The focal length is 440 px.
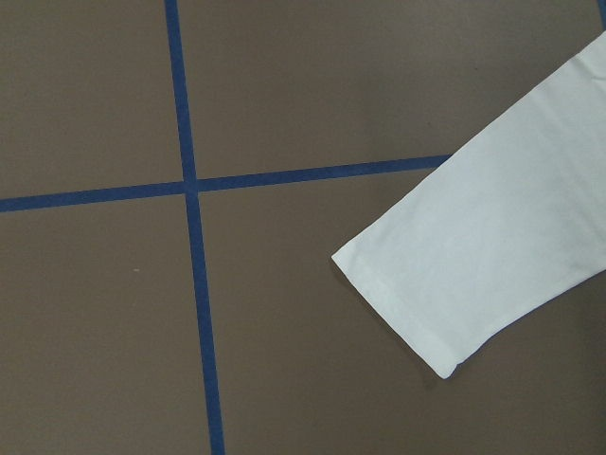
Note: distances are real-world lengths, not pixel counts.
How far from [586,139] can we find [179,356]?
394 millimetres

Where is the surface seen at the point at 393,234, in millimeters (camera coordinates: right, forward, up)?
(73, 359, -4)

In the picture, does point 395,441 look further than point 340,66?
No

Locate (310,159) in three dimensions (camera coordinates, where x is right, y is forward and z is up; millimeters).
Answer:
(5, 360, 58)

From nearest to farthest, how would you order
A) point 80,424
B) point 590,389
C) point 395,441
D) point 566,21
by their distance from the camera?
point 80,424 → point 395,441 → point 590,389 → point 566,21

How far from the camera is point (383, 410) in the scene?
342mm

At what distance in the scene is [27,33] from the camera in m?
0.344

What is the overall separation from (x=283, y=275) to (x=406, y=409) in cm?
14.2

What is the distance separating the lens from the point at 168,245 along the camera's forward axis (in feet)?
1.107

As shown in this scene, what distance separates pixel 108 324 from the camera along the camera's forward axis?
1.066ft

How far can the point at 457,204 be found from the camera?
14.55 inches

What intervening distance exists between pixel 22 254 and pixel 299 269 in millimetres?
206

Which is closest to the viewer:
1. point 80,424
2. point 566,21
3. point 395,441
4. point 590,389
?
point 80,424

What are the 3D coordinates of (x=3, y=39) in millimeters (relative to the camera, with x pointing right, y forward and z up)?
(-235, 341, 149)

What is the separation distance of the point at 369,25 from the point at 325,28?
40mm

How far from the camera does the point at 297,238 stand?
1.151 ft

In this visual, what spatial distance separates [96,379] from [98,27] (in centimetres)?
27.3

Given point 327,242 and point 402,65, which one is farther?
point 402,65

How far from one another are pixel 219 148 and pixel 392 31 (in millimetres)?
183

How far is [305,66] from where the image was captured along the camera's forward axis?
0.369m

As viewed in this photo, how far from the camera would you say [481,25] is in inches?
15.58

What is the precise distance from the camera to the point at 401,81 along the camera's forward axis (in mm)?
379

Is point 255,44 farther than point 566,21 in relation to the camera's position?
No
